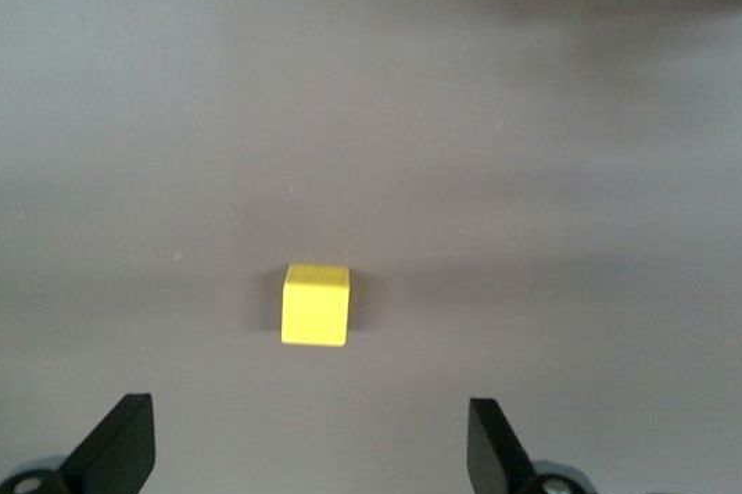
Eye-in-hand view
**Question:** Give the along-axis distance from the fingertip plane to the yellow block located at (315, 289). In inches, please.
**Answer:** 9.4 inches.

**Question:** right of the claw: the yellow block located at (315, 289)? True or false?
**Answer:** False.

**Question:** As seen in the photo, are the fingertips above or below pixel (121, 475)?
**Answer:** Above.

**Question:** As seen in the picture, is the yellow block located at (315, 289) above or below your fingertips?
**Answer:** Above.

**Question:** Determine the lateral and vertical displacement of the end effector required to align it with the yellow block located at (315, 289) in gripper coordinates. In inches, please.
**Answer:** 0.6 inches left, 0.9 inches down.

